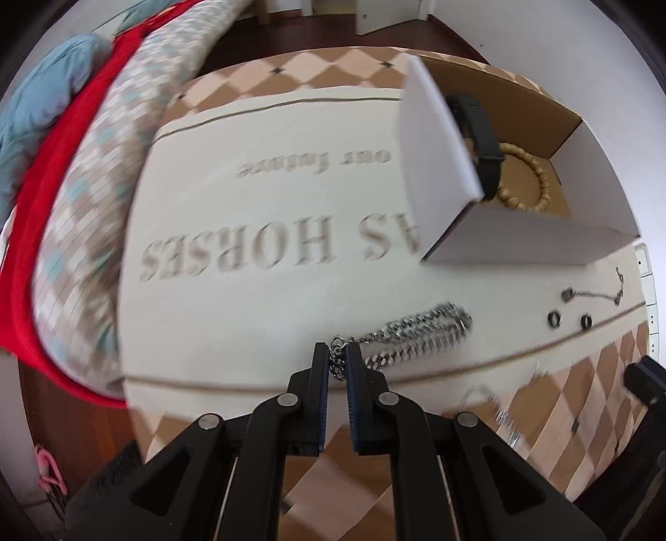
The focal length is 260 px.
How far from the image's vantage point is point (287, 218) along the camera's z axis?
0.513 ft

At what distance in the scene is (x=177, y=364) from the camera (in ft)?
0.443

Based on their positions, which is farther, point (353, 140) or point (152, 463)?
point (353, 140)

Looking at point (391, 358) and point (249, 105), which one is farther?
point (249, 105)

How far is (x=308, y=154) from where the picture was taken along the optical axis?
6.64 inches

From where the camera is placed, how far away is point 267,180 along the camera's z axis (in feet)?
0.538

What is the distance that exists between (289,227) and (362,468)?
154 mm

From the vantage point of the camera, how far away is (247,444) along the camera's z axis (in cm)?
5.5

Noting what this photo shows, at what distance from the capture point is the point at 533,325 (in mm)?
136

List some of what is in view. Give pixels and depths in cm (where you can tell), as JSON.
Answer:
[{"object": "cream mat", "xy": [258, 217], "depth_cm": 15.7}, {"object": "blue cloth", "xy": [45, 83]}, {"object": "checkered tan tablecloth", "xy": [341, 67], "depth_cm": 19.9}, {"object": "patterned quilt", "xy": [137, 104]}, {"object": "heavy silver chain", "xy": [421, 328]}, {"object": "nearby open box", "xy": [516, 241], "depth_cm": 11.0}]

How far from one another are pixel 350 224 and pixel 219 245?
0.085 meters

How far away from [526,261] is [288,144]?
194mm

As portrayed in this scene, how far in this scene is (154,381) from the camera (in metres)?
0.132

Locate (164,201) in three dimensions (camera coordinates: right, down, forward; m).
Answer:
(-0.137, -0.065, 0.164)

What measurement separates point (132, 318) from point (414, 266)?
7.83 inches

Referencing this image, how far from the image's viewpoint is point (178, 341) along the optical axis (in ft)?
0.455

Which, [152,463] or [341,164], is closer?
[152,463]

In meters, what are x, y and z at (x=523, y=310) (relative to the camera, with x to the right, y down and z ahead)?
(0.128, 0.019, 0.139)
